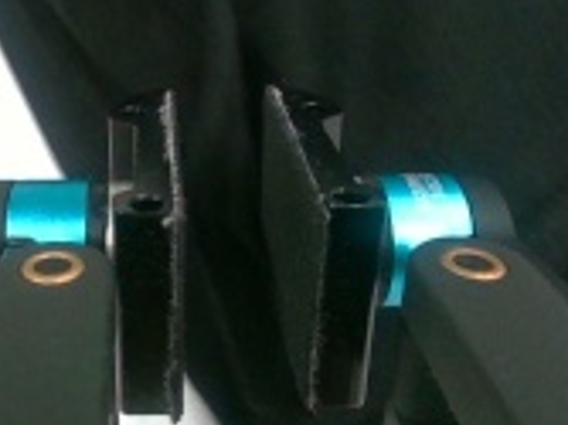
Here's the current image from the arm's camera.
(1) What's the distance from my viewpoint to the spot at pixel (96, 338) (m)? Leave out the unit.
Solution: 0.061
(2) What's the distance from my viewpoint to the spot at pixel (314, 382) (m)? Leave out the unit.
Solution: 0.093
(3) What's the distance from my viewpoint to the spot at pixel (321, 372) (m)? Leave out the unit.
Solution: 0.092
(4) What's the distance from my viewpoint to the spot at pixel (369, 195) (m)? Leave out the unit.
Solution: 0.085
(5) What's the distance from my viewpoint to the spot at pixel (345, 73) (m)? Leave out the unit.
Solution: 0.182
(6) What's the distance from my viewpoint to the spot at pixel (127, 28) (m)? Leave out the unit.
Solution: 0.189
